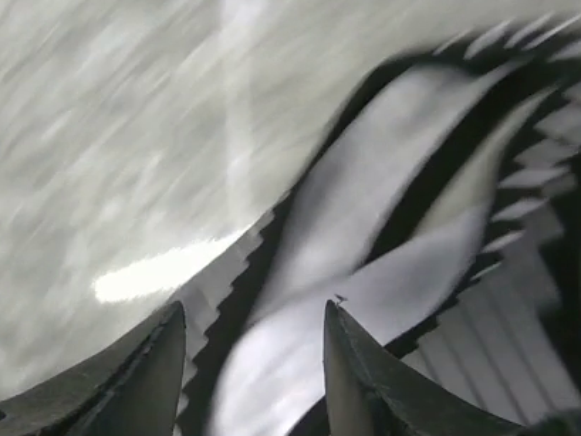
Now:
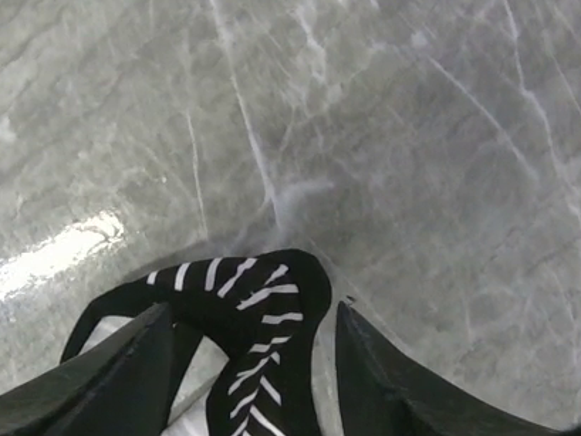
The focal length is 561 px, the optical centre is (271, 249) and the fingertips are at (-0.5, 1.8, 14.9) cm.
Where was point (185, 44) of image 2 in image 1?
out of view
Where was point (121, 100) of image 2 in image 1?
out of view
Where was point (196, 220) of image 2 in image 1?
[514, 9]
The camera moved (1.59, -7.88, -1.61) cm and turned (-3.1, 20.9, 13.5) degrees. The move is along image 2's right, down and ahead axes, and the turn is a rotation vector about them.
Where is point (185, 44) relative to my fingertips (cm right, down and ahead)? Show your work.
Match in image 1: out of view, so can't triangulate
Depth by eye ≈ 18.1 cm
Right of the camera = (x − centre x) × depth / focal length = (185 − 271) × 18.1 / 561 = -2.8 cm
Down from the camera = (y − centre y) × depth / focal length = (44 − 249) × 18.1 / 561 = -6.6 cm
Offset = (right, down, depth) − fingertips = (-2.8, -6.6, 18.1) − (-0.5, 1.8, 14.9) = (-2.3, -8.4, 3.2) cm
Between the fingers? no
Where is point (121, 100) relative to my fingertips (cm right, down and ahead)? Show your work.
Match in image 1: out of view, so can't triangulate
Depth by eye ≈ 18.2 cm
Right of the camera = (x − centre x) × depth / focal length = (121 − 271) × 18.2 / 561 = -4.9 cm
Down from the camera = (y − centre y) × depth / focal length = (100 − 249) × 18.2 / 561 = -4.8 cm
Offset = (right, down, depth) − fingertips = (-4.9, -4.8, 18.2) − (-0.5, 1.8, 14.9) = (-4.4, -6.6, 3.3) cm
Between the fingers? no
